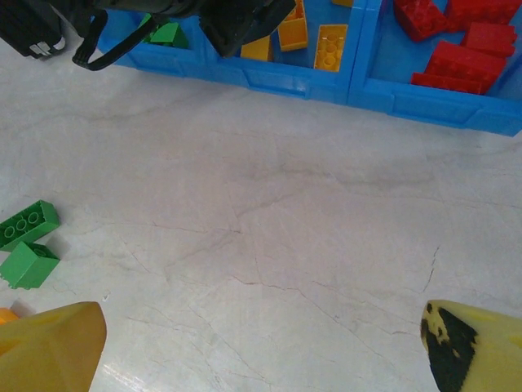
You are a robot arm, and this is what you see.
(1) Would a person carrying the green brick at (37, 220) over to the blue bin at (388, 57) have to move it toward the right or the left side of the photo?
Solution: Right
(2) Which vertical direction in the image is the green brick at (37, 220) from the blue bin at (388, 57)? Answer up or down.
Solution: Down
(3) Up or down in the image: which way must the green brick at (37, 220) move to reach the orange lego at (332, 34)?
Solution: Up
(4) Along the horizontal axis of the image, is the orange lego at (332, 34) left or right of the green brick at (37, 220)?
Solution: Right
